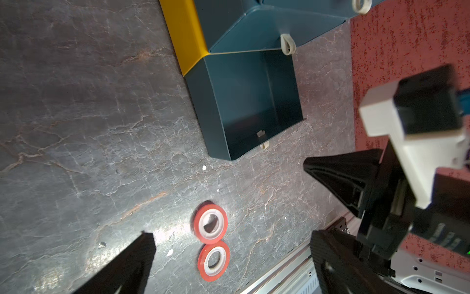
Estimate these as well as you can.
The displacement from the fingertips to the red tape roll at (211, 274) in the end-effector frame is 3.3 centimetres to the left, 19.2 centimetres down and 8.1 centimetres forward.
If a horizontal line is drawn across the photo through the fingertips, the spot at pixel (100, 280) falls below it.
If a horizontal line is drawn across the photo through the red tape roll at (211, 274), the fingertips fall above it.
